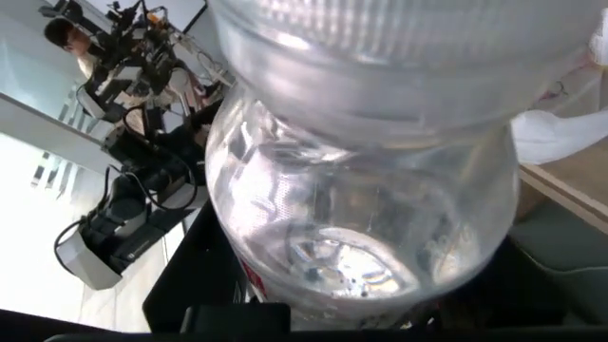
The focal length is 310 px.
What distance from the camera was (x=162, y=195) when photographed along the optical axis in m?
0.52

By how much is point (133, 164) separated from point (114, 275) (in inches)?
8.75

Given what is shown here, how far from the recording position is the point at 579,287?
91.0 centimetres

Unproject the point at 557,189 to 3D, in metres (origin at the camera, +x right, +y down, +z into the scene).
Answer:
(0.364, 0.028, 0.445)

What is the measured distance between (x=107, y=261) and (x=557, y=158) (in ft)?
2.40

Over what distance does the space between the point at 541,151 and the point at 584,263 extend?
793 millimetres

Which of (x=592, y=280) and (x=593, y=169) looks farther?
(x=592, y=280)

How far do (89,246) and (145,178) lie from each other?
0.17m

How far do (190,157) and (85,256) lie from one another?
0.25 meters

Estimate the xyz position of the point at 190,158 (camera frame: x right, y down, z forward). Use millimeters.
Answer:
(-184, -19, 504)

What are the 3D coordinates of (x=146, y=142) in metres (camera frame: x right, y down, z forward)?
(-0.248, -0.044, 0.489)

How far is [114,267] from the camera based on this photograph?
0.56m

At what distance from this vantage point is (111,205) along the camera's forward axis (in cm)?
51.7

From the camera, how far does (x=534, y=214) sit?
3.473 ft

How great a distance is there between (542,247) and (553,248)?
0.03m

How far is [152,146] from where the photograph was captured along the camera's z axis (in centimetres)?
49.2

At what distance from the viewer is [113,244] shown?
54.8 cm

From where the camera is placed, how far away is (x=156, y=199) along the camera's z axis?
1.693 ft

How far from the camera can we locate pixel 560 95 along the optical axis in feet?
1.64
